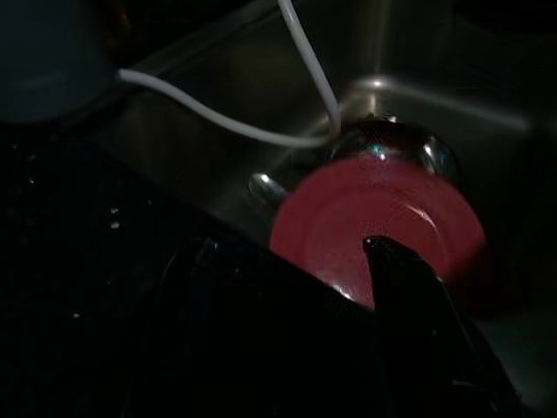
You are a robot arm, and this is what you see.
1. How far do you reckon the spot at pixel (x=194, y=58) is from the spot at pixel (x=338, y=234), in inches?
8.9 in
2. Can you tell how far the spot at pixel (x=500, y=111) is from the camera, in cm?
58.7 cm
